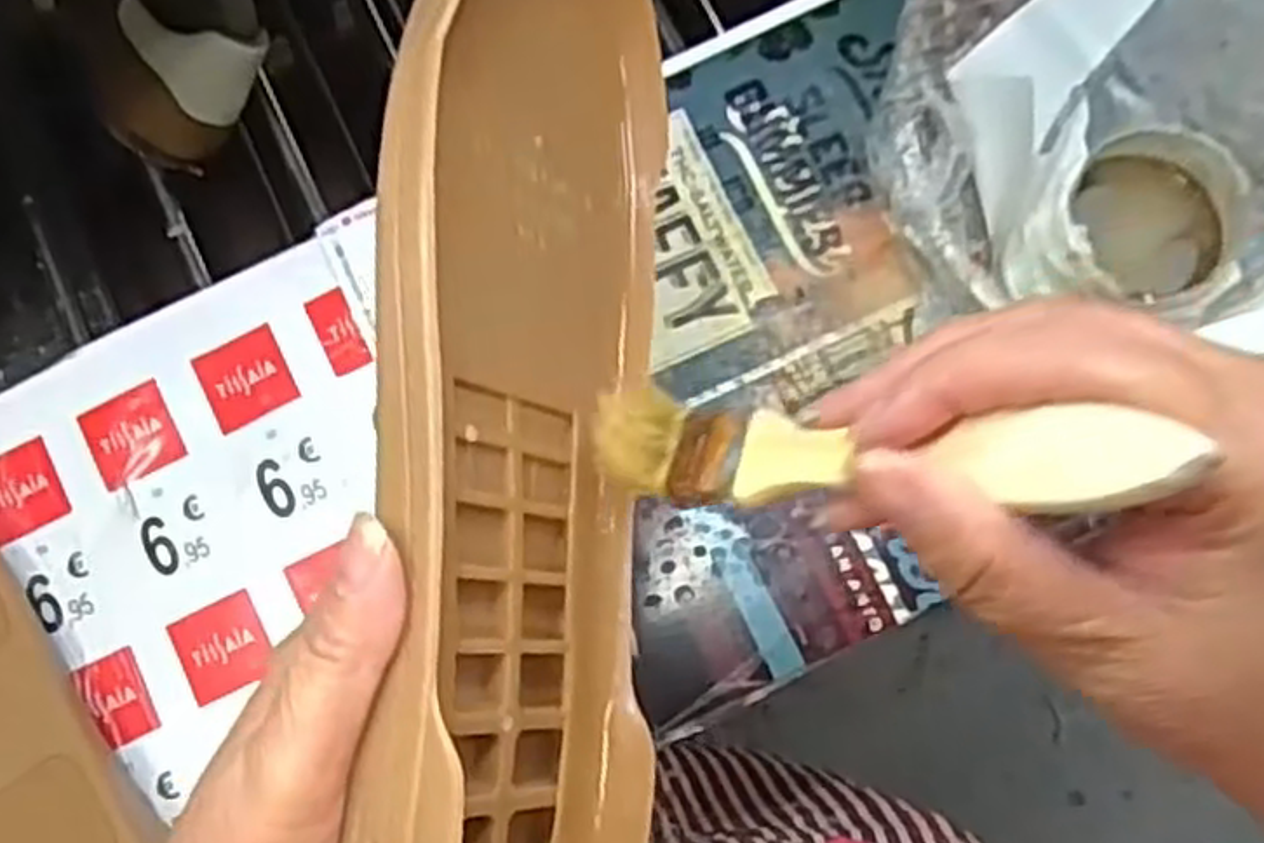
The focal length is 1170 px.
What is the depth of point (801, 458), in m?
0.245
